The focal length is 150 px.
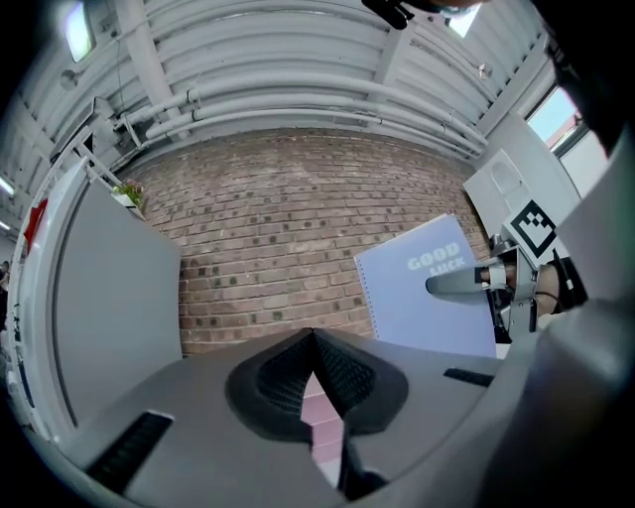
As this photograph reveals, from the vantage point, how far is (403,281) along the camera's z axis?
20.7cm

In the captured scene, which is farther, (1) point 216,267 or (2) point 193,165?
(2) point 193,165

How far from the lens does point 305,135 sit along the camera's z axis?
1.033 metres

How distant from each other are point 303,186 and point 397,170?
80.0 cm

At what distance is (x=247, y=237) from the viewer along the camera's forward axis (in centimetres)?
69.9

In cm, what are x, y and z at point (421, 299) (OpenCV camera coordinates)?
(15.0, 6.5, 18.4)

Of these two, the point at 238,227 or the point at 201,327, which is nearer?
the point at 201,327

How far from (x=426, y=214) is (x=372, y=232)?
51.2 centimetres

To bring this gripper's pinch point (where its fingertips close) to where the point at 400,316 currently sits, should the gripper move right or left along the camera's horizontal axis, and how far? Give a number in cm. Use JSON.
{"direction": "right", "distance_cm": 11.7}

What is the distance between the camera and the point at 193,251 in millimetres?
642

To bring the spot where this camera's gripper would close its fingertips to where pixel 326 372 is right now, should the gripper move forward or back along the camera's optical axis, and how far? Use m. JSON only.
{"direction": "back", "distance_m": 0.028}

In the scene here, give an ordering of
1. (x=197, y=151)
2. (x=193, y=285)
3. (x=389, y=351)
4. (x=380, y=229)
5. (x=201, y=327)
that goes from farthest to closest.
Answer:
(x=197, y=151), (x=380, y=229), (x=193, y=285), (x=201, y=327), (x=389, y=351)

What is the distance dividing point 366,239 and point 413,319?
63.0 centimetres

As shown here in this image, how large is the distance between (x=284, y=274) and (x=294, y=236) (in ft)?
0.633

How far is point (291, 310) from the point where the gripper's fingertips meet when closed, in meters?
0.557

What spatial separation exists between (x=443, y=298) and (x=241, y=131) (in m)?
1.598

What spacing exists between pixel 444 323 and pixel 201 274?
85.3cm

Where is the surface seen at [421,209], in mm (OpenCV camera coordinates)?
(748, -313, 920)

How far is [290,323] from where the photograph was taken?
0.601 metres

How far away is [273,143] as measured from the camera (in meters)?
0.958

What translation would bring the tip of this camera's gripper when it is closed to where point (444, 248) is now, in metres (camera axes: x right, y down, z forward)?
(0.177, -0.061, 0.069)

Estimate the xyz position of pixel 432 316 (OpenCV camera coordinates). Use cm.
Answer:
(16.1, 8.7, 16.9)

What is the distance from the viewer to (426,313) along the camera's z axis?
0.175m

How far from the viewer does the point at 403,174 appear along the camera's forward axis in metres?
1.025

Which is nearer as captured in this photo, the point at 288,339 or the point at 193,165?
the point at 288,339

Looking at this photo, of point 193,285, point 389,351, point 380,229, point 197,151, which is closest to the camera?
point 389,351

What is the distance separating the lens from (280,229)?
73.3 cm
